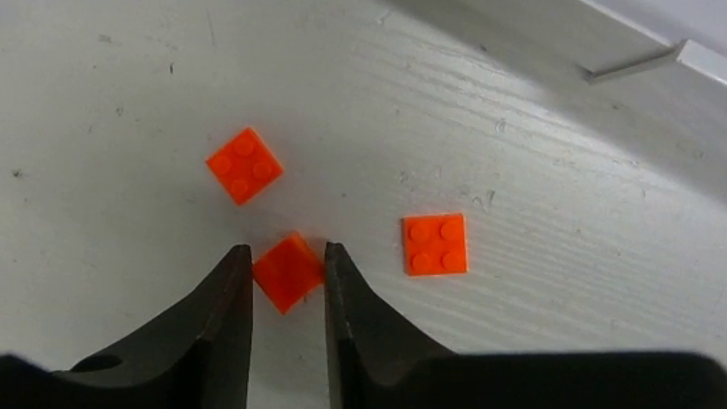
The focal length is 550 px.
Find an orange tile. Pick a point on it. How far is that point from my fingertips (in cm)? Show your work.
Where the fingertips would meet: pixel (290, 257), depth ≈ 14.9 cm
Orange tile: pixel (289, 271), depth ≈ 15.3 cm
Forward = object depth - fingertip depth = 15.3 - 14.9 = 0.4 cm
Right of the fingertips ≈ 0.0 cm
Down from the fingertips ≈ 0.5 cm
Straight-line distance = √(forward² + right² + down²) = √(0.4² + 0.0² + 0.5²) = 0.6 cm
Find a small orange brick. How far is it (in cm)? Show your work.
Pixel: (434, 241)
Edges: (405, 247), (466, 243)
Span in pixels = √((466 - 405)² + (247 - 243)²) = 61 px
Physical span ≈ 1.6 cm
Depth = focal length × physical span / span in pixels = 550 × 1.6 / 61 = 14.4 cm
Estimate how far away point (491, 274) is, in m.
0.149
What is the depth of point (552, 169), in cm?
14.4
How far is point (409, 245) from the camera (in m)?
0.149
